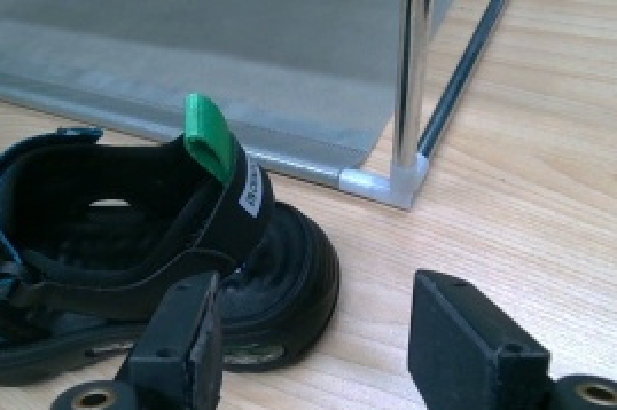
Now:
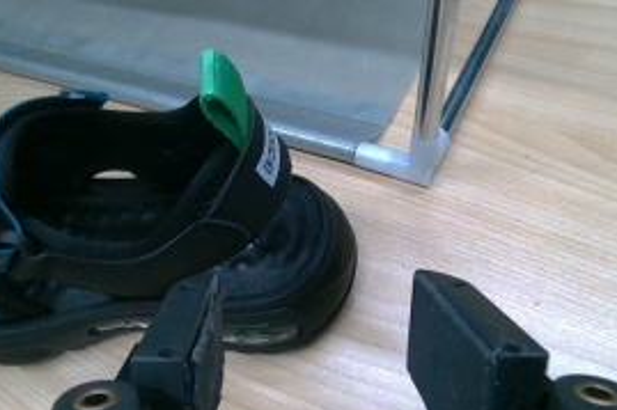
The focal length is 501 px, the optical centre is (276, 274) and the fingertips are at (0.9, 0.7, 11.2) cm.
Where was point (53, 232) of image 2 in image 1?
[50, 262]
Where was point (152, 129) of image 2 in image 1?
[143, 162]
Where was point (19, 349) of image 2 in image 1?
[18, 371]
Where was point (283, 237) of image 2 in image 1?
[268, 261]
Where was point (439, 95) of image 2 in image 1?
[414, 126]
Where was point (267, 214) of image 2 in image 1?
[251, 241]
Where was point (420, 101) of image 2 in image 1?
[397, 132]
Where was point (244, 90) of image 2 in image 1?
[228, 129]
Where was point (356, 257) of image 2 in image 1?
[339, 279]
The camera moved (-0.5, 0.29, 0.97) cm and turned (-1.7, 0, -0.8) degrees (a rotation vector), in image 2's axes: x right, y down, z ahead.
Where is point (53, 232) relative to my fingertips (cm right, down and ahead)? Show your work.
In image 1: (50, 262)
Lens distortion: small
Corrected for the turn = (50, 262) rotated by (1.7, 0, 0.8) degrees = (50, 244)
Disparity in y = 244 - 232 = 12 px
Pixels from centre = 244 - 274 = -30 px
Depth = (focal length * move down - pixels from centre * move ahead) / disparity = (501 * 0.29 - (-30) * 0.97) / 12 = (145.29 - (-29.1)) / 12 = 174.39 / 12 = 14.5 cm
Right of the camera = (x - centre x) * depth / focal length = (53 - 276) * 14.5 / 501 = -6.5 cm
Down from the camera = (y - centre y) * depth / focal length = (232 - 274) * 14.5 / 501 = -1.2 cm
From the fingertips = (right, down, depth) - fingertips = (-6.5, -1.2, 14.5) - (0.9, 0.7, 11.2) = (-7.4, -1.9, 3.3) cm
Would closing now pinch that exact spot? no
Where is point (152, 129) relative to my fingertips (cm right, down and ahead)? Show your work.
In image 1: (143, 162)
Lens distortion: small
Corrected for the turn = (143, 162) rotated by (1.7, 0, 0.8) degrees = (144, 144)
Disparity in y = 144 - 129 = 15 px
Pixels from centre = 144 - 274 = -130 px
Depth = (focal length * move down - pixels from centre * move ahead) / disparity = (501 * 0.29 - (-130) * 0.97) / 15 = (145.29 - (-126.1)) / 15 = 271.39 / 15 = 18.1 cm
Right of the camera = (x - centre x) * depth / focal length = (152 - 276) * 18.1 / 501 = -4.5 cm
Down from the camera = (y - centre y) * depth / focal length = (129 - 274) * 18.1 / 501 = -5.2 cm
From the fingertips = (right, down, depth) - fingertips = (-4.5, -5.2, 18.1) - (0.9, 0.7, 11.2) = (-5.4, -5.9, 6.9) cm
Would closing now pinch that exact spot? no
